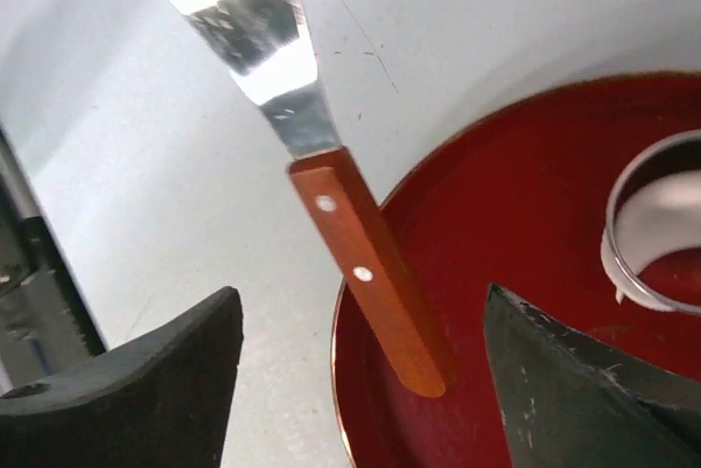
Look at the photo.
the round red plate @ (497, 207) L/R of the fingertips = Right
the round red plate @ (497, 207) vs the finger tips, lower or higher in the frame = Higher
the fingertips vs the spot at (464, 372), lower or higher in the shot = Higher
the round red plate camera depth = 10.2 in
